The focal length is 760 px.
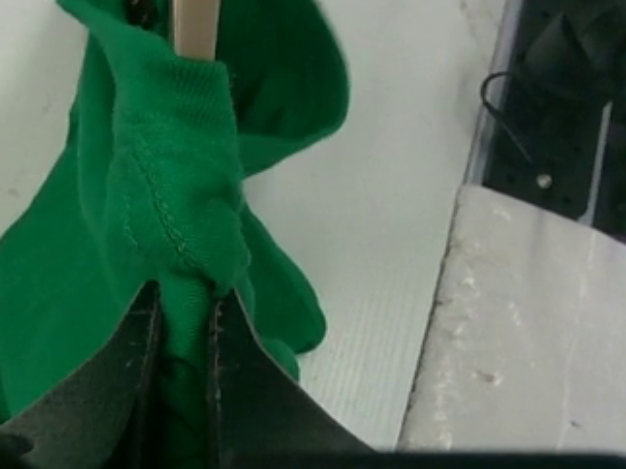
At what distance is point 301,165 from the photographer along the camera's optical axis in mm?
499

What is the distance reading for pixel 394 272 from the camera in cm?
48.9

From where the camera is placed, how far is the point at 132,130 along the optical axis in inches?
5.28

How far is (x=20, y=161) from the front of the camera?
45.6cm

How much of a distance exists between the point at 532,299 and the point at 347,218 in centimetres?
12.7

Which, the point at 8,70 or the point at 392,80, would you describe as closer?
the point at 8,70

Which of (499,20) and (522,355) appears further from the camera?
(499,20)

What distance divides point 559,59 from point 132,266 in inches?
16.51

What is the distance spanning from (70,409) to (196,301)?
0.147 feet

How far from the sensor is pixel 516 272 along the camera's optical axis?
502 mm

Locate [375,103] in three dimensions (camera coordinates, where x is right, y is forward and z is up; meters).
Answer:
(0.042, 0.527, 0.091)

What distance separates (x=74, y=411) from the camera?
0.272ft

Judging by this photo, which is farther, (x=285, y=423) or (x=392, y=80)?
(x=392, y=80)

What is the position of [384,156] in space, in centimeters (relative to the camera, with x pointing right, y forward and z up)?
(4.7, 51.5, 5.3)

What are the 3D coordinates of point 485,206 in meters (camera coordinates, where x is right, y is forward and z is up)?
(0.112, 0.514, 0.019)

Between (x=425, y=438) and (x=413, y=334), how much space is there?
62 millimetres

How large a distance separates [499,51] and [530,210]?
0.13 meters

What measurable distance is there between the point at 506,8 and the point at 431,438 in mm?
325

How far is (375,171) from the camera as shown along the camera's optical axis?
0.51 meters

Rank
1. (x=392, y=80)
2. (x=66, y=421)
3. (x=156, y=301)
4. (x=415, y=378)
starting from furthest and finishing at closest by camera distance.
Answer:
(x=392, y=80), (x=415, y=378), (x=156, y=301), (x=66, y=421)

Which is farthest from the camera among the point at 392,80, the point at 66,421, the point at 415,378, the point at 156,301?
the point at 392,80

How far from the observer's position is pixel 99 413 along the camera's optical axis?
0.08m

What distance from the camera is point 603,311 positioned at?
1.666ft
